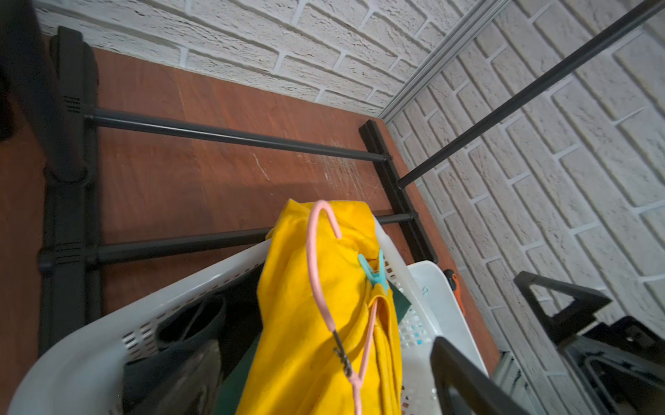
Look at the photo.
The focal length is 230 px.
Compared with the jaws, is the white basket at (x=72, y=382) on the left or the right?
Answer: With respect to the fingers, the white basket at (x=72, y=382) is located on the left.
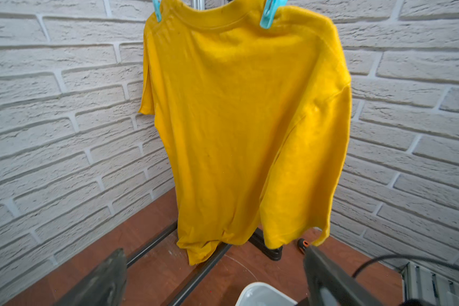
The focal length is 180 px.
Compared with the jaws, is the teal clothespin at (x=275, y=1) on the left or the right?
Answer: With respect to the fingers, the teal clothespin at (x=275, y=1) is located on the right.
